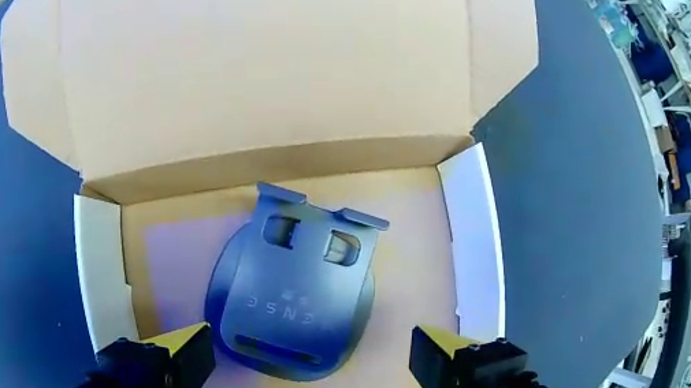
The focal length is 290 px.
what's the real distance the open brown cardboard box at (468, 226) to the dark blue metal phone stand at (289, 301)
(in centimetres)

9.5cm

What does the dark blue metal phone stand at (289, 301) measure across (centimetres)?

8.2cm

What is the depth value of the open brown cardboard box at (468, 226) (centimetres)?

13.1cm

